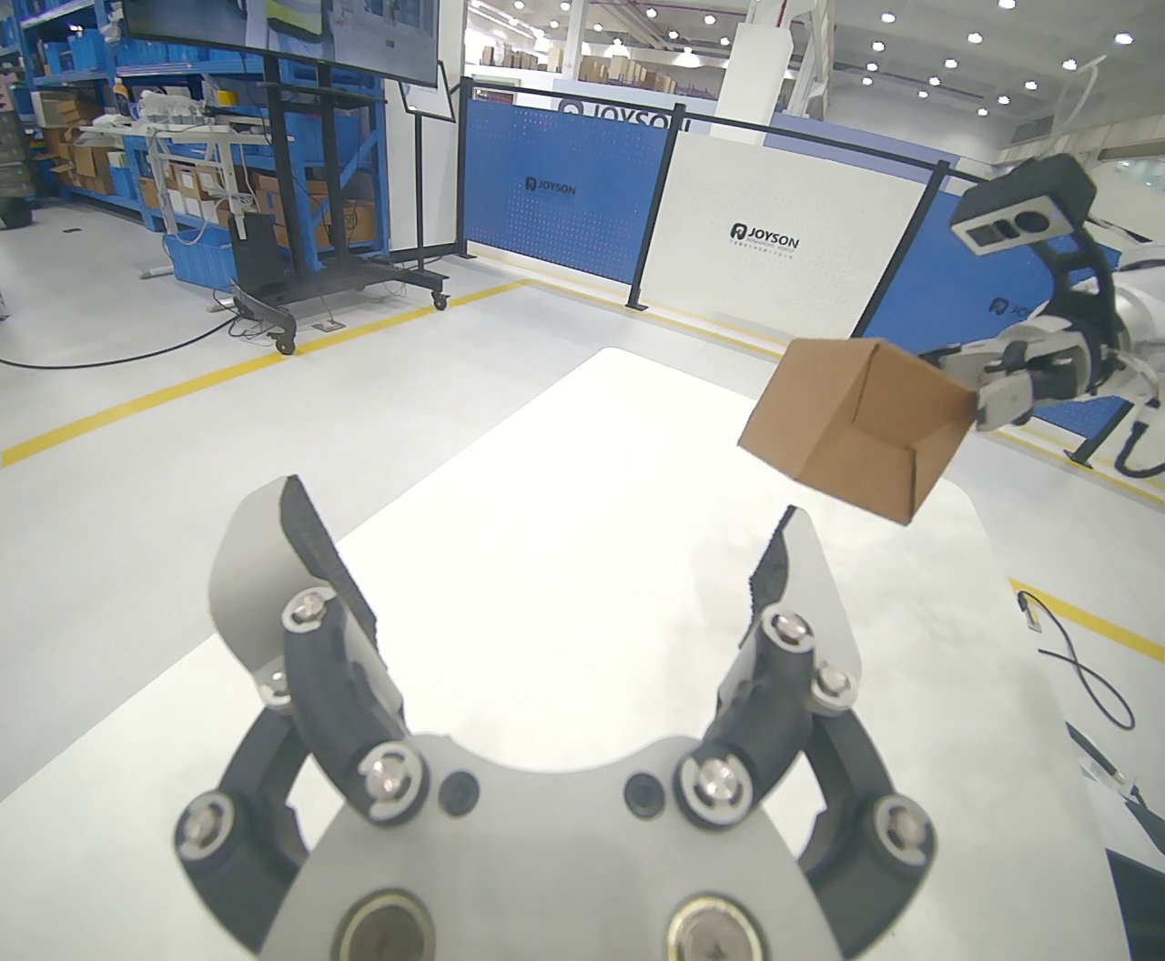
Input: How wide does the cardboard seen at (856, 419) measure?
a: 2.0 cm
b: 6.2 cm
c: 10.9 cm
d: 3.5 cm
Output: c: 10.9 cm
